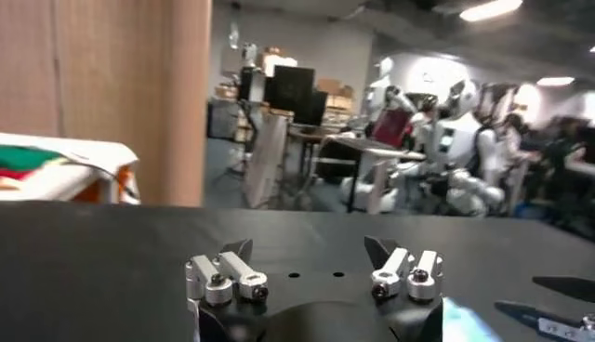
### How far off is the spot at x=406, y=194 from whoever took this picture?
Options: 97 cm | 193 cm | 770 cm | 386 cm
386 cm

### Where along the depth axis is the spot at x=359, y=201, counting from the camera?
Options: 184 cm | 304 cm
304 cm

### The spot at x=536, y=62 or the spot at x=72, y=48: which one is farther away from the camera?
Options: the spot at x=72, y=48 | the spot at x=536, y=62
the spot at x=536, y=62

### Range to the spot at x=167, y=130?
Options: 85 cm | 124 cm | 262 cm | 180 cm
180 cm

### Report the depth value at the spot at x=125, y=138.
Options: 166 cm | 51 cm | 92 cm
166 cm

### Find the distance between the spot at x=167, y=130 and the spot at x=125, y=138.
Options: 5 cm | 11 cm | 48 cm | 23 cm
23 cm

### Compute the depth of the spot at x=110, y=247 in camera coordinates.
Options: 42 cm | 66 cm | 103 cm | 27 cm
42 cm

